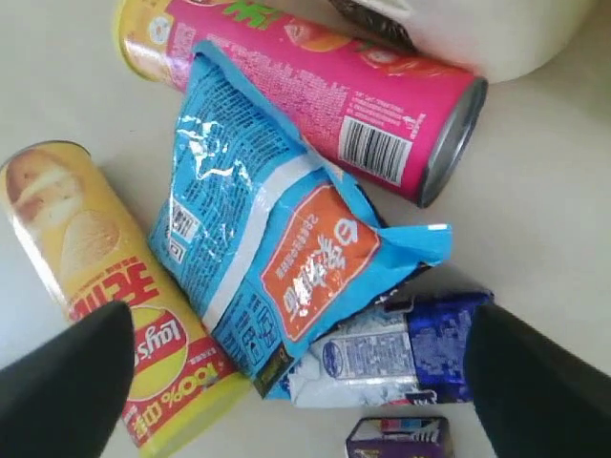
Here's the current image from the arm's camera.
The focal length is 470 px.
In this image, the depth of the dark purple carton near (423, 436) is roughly twenty-three centimetres.
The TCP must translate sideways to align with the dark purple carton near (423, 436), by six centimetres to the right.
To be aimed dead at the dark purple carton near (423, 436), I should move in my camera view down.
